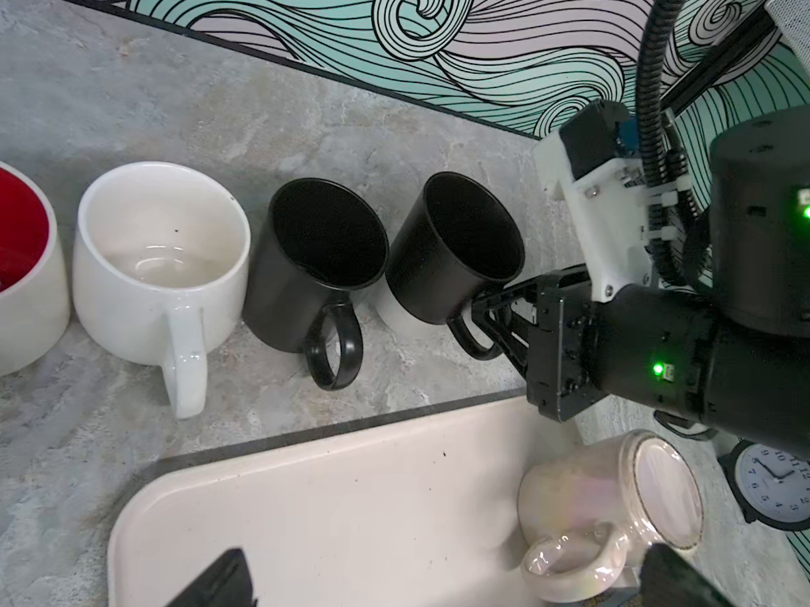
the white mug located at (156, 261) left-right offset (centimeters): 20 left
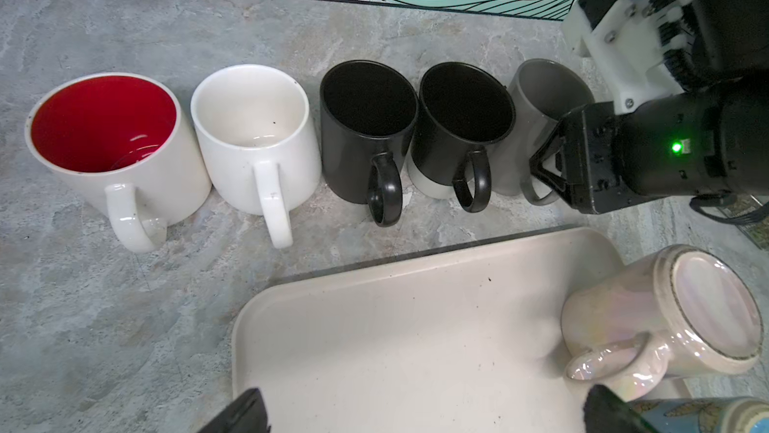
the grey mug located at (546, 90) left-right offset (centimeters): 13 right
